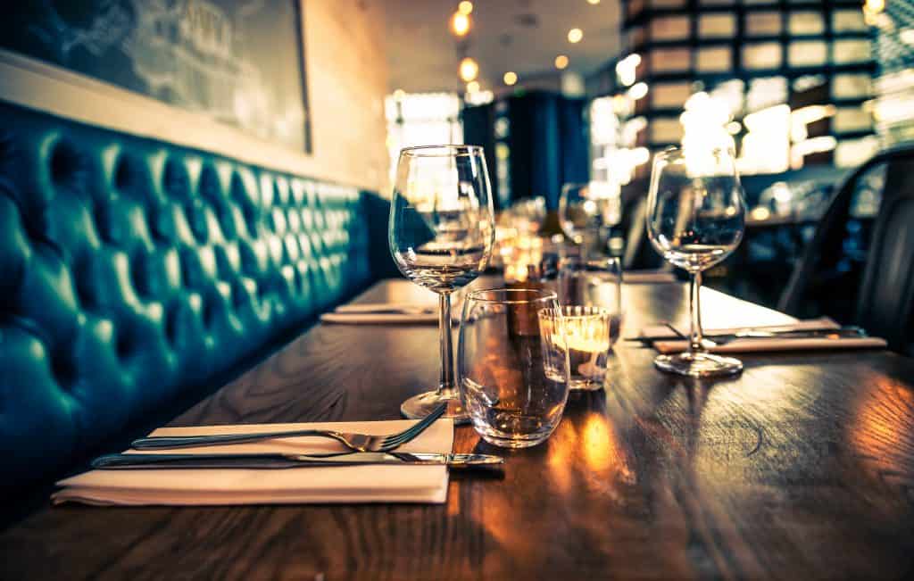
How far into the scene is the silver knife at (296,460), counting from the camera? ~39.0 centimetres.
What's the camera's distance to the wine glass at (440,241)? ~55.0 centimetres.
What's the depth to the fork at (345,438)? ~41.2 centimetres.
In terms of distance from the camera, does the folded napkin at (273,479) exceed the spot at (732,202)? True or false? False.
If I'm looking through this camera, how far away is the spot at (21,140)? ~74.1 centimetres.
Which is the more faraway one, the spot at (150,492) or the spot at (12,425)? The spot at (12,425).
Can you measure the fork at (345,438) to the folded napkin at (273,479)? ~5.4 centimetres.
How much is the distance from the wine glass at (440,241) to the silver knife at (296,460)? ~22.0 centimetres.
